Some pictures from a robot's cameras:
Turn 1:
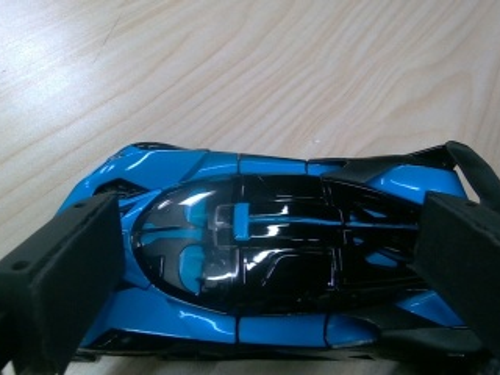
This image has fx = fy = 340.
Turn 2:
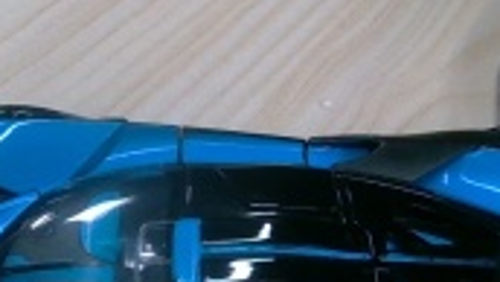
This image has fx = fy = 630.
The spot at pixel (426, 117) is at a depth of 17cm.
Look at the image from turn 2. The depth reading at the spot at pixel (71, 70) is 15cm.
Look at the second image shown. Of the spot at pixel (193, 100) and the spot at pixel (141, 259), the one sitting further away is the spot at pixel (193, 100).
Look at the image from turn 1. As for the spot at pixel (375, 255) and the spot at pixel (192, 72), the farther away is the spot at pixel (192, 72).
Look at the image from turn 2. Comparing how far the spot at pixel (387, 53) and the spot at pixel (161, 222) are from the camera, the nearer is the spot at pixel (161, 222).
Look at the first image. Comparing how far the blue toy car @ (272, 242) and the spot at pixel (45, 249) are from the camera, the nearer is the spot at pixel (45, 249).
